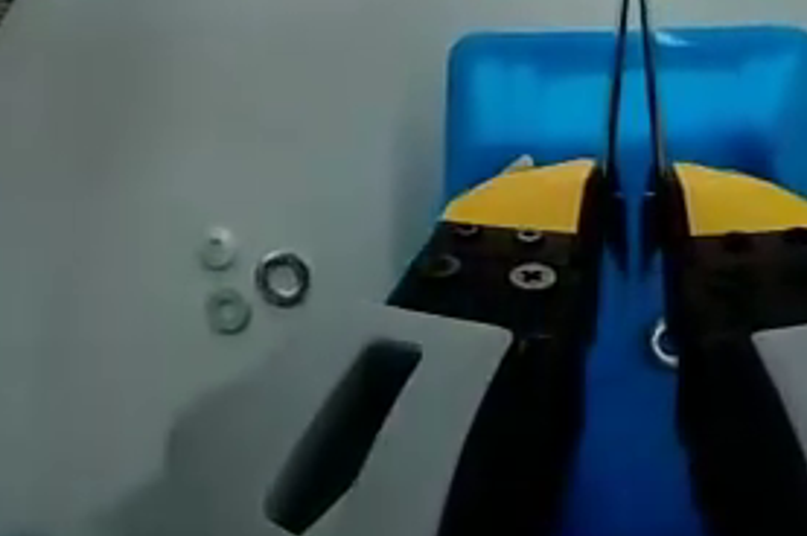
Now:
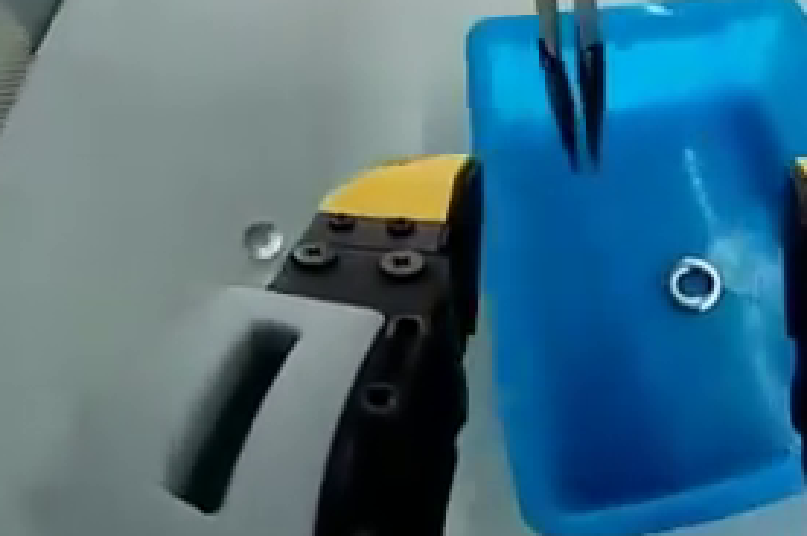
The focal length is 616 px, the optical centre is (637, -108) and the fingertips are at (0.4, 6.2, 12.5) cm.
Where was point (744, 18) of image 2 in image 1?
[760, 54]
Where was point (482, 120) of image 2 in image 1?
[460, 140]
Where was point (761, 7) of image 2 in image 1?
[779, 42]
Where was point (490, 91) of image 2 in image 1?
[474, 111]
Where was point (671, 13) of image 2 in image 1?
[683, 43]
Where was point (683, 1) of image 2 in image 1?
[696, 31]
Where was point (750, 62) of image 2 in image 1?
[762, 101]
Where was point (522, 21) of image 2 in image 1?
[517, 39]
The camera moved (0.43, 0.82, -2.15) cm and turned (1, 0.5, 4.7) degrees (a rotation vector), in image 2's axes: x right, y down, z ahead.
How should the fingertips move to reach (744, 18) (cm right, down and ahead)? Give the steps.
Match in image 1: (760, 54)
Lens distortion: small
Without the rotation = (760, 54) rotated by (-1, -0.5, -4.7) degrees = (768, 55)
Parallax in y = 55 - 18 = 37 px
Pixels from centre = 55 - (-108) = 163 px
Depth = (focal length * move down - pixels from centre * move ahead) / parallax = (616 * 0.82 - 163 * (-2.15)) / 37 = (505.12 - (-350.45)) / 37 = 855.57 / 37 = 23.1 cm
Right of the camera: about 4.1 cm
Down from the camera: about 4.9 cm
From the fingertips = (right, down, depth) - fingertips = (4.1, 4.9, 23.1) - (0.4, 6.2, 12.5) = (3.7, -1.3, 10.6) cm
Between the fingers? no
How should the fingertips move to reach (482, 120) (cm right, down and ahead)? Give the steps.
Match in image 1: (460, 140)
Lens distortion: too large to triangulate
Depth by eye: about 17.8 cm
Right of the camera: about -4.8 cm
Down from the camera: about 7.1 cm
From the fingertips = (right, down, depth) - fingertips = (-4.8, 7.1, 17.8) - (0.4, 6.2, 12.5) = (-5.2, 0.9, 5.3) cm
Between the fingers? no
